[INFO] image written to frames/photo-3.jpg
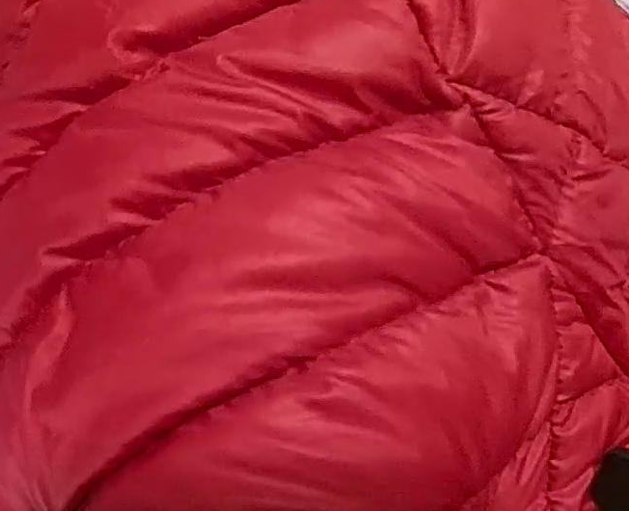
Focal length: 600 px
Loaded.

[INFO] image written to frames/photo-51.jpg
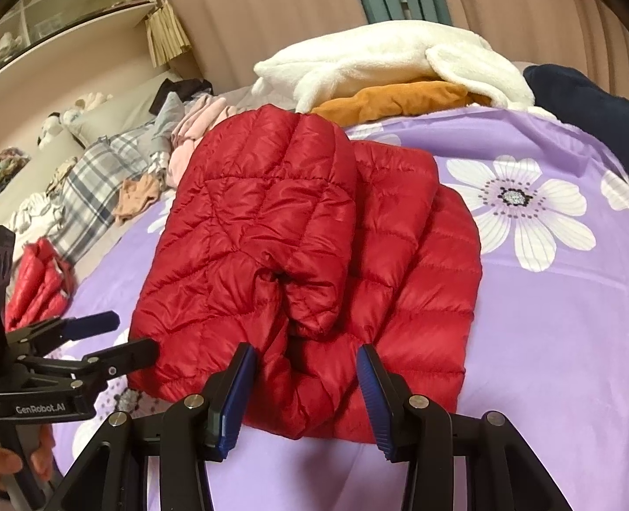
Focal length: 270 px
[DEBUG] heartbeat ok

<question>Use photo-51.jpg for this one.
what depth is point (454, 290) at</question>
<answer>5.9 inches</answer>
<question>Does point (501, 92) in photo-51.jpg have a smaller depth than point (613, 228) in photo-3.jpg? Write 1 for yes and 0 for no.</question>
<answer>0</answer>
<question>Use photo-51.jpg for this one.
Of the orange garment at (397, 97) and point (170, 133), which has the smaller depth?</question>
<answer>the orange garment at (397, 97)</answer>
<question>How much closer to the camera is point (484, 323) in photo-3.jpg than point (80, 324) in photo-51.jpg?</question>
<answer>2.2 inches</answer>
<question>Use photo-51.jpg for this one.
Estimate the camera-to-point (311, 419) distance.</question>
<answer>4.2 inches</answer>
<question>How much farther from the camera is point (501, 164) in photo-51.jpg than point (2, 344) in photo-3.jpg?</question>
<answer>9.2 inches</answer>
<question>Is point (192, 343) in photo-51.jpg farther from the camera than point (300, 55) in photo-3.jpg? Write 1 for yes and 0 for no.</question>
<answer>1</answer>
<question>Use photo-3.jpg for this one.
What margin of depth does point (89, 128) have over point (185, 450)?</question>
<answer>0.9 inches</answer>
